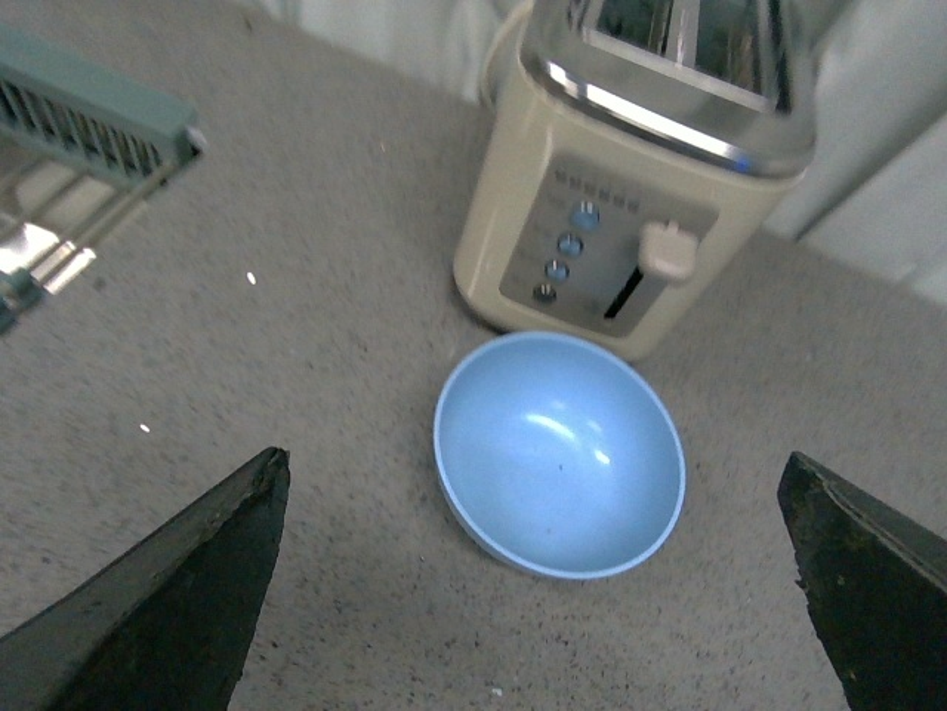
To center the gripper on the blue bowl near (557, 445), go left or right?
Answer:
Right.
how far forward along the approach axis is the blue bowl relative to the finger tips
Answer:
206 mm.
